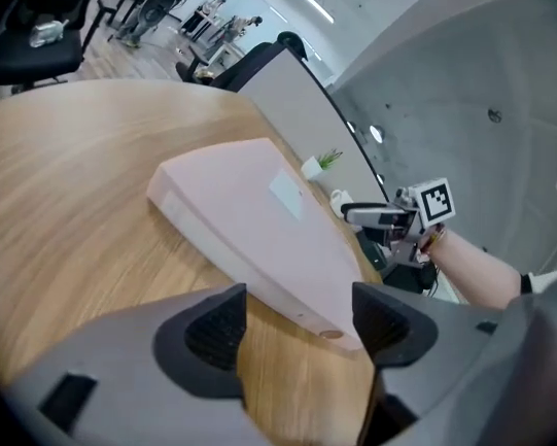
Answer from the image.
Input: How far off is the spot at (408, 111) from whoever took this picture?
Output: about 2447mm
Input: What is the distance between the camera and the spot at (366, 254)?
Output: about 720mm
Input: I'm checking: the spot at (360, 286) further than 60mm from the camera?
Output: yes
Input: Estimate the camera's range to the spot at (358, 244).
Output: about 722mm
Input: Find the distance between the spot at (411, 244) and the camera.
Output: about 224mm
